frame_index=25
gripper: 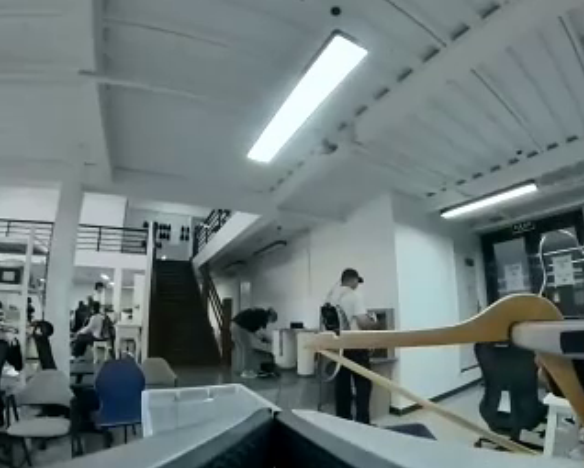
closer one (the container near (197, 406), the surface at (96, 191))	The container near (197, 406)
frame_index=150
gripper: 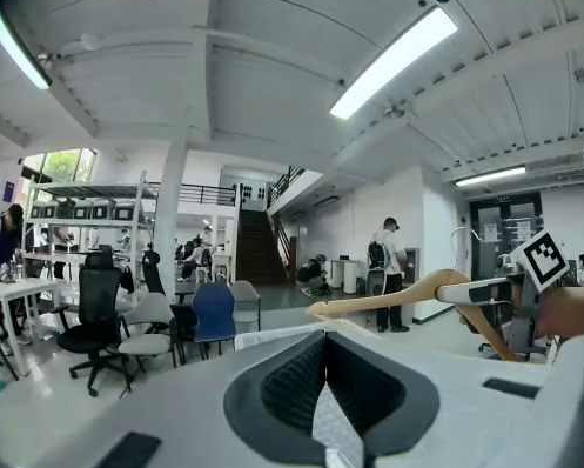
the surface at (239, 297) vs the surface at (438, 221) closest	The surface at (239, 297)
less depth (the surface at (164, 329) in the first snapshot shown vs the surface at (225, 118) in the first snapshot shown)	The surface at (225, 118) in the first snapshot shown
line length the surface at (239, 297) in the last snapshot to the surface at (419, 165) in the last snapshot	3.44 m
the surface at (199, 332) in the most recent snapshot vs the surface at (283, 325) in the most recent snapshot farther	The surface at (283, 325) in the most recent snapshot
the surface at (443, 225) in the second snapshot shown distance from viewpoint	2.58 m
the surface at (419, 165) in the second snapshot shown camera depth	2.47 m
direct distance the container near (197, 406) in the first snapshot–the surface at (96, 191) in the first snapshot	2.77 m
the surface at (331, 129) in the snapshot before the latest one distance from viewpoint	2.42 m
